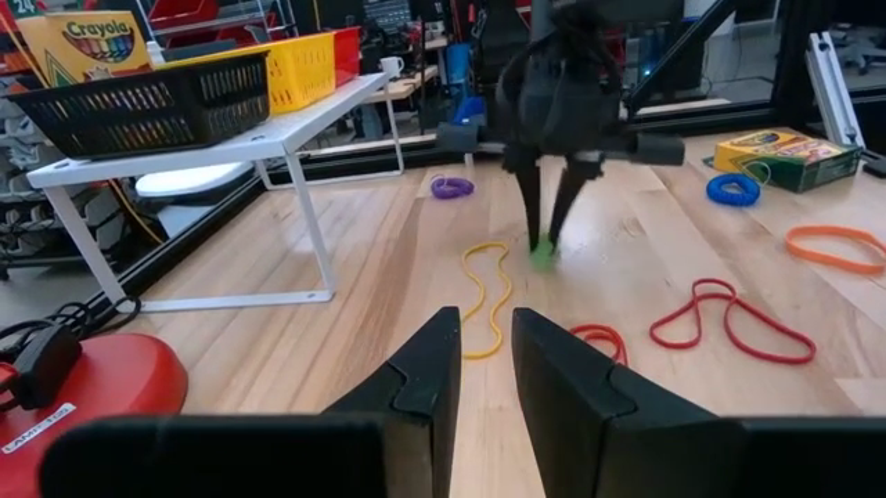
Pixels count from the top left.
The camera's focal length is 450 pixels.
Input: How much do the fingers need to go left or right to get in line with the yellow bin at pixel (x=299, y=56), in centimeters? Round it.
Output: 14 cm left
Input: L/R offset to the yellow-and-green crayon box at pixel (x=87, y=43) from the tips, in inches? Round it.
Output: 11 in left
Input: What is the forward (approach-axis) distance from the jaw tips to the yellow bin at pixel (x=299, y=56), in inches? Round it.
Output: ~13 in
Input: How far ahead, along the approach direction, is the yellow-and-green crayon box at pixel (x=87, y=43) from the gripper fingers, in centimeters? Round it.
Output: ~26 cm
